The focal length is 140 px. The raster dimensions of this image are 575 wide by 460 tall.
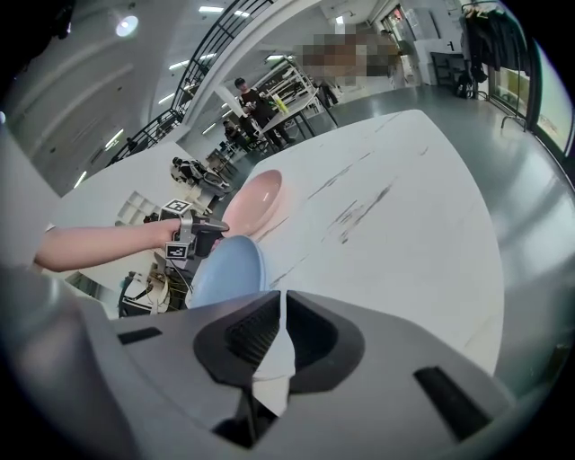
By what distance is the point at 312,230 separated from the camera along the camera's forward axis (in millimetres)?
245

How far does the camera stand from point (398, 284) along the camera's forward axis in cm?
12.5

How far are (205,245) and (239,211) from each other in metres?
0.169

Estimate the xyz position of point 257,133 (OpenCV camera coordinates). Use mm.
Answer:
(-872, -2816, 3565)

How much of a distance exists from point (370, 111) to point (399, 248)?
2.940 metres

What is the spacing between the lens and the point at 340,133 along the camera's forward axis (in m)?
0.362

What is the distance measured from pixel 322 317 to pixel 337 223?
177 millimetres

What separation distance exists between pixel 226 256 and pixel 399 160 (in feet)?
1.447

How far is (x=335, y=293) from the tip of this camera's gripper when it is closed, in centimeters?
10.0

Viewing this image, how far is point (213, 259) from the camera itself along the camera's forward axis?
0.338 m

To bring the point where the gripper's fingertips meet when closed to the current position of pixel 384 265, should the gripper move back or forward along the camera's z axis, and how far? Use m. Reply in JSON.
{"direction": "forward", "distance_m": 0.039}

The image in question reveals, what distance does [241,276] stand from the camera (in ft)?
0.928

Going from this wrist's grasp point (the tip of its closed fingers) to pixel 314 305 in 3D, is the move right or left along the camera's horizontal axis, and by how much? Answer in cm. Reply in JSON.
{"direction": "right", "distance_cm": 2.3}

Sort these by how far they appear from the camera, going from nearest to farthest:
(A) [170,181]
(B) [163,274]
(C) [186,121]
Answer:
1. (B) [163,274]
2. (A) [170,181]
3. (C) [186,121]

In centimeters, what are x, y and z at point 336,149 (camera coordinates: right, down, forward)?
(13.7, -21.3, 33.1)

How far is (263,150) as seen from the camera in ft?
12.027

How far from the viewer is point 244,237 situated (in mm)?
290

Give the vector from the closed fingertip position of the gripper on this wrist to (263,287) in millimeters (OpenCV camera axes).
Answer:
(-27, 38, 85)

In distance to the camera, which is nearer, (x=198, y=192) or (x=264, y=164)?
(x=264, y=164)

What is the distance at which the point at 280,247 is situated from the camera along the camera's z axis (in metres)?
0.269

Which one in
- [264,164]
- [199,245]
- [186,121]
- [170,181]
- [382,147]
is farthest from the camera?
[186,121]

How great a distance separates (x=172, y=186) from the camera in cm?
284.8

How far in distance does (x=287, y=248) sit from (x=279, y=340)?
156 mm

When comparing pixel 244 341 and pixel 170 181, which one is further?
pixel 170 181

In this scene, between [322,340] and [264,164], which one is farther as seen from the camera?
[264,164]

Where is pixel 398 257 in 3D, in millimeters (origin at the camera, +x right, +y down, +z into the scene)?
(140, 38, 140)

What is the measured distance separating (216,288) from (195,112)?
6282 millimetres
